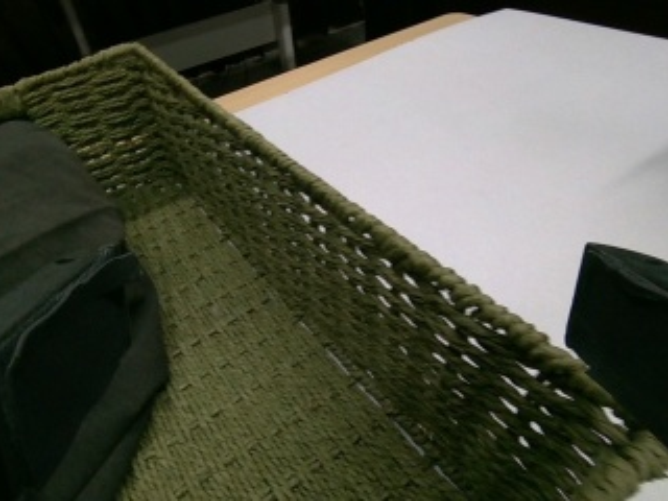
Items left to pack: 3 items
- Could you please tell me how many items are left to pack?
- 3 items
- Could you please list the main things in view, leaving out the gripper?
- woven basket, table with white top
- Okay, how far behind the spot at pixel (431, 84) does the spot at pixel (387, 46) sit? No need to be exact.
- approximately 137 millimetres
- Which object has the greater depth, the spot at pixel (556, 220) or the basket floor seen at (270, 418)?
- the spot at pixel (556, 220)
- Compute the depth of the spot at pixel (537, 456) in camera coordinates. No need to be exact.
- approximately 145 millimetres
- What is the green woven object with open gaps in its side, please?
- a basket
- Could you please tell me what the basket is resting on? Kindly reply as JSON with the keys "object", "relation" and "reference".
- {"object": "basket", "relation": "on", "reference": "table"}
